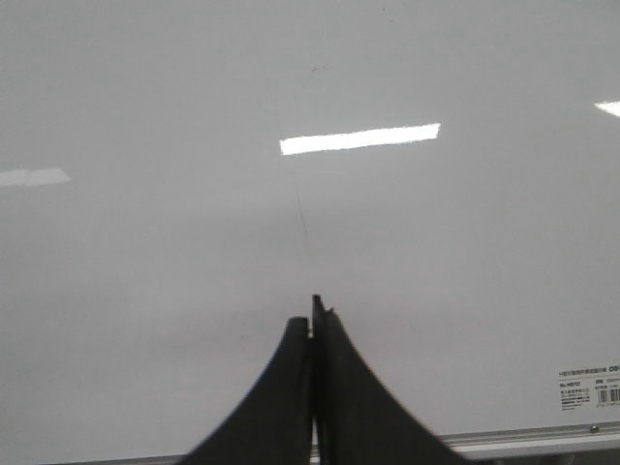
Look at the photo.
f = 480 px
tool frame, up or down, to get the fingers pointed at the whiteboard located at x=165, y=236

To aim directly at the whiteboard located at x=165, y=236, the end effector must shift, in its own frame, down.

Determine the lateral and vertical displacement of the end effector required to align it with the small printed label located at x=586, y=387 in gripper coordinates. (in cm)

The gripper should go 18.5 centimeters to the right and 14.9 centimeters down.

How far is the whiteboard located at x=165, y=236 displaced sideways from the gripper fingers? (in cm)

I'd say 9.9 centimeters to the left.

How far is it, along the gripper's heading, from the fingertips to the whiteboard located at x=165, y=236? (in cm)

19.6 centimeters in the pointing direction.

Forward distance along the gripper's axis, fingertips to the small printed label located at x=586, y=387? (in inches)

6.6 inches along the approach axis.

